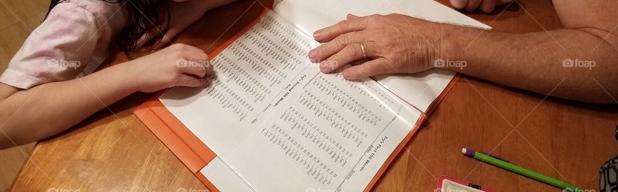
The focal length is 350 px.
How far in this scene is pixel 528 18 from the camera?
813 millimetres

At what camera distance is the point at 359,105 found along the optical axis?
0.69 metres

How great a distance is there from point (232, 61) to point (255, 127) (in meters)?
0.17

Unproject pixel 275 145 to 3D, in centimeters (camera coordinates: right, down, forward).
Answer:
(-6, 9, 63)

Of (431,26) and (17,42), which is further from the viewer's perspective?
(17,42)

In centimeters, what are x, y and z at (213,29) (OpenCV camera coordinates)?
(-22, -15, 80)

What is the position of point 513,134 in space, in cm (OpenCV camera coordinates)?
(39, 7, 66)

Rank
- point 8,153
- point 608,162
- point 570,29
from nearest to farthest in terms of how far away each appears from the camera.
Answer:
point 608,162
point 570,29
point 8,153

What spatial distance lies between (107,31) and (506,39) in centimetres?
84

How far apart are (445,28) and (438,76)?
105 mm

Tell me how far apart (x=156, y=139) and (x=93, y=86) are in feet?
0.53

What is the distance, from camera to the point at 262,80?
716 millimetres

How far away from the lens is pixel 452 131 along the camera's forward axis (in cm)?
66

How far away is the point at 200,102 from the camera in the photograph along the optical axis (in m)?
0.68

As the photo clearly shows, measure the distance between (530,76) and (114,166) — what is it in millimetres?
798

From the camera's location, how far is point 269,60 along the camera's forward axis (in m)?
0.74

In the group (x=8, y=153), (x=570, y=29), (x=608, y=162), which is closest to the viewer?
(x=608, y=162)

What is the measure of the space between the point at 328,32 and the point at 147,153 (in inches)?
17.2

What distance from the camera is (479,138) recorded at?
2.14 feet

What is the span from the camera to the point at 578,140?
645 millimetres

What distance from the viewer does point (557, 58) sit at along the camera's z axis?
2.25 ft

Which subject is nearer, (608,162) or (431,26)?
(608,162)

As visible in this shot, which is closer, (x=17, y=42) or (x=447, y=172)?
(x=447, y=172)
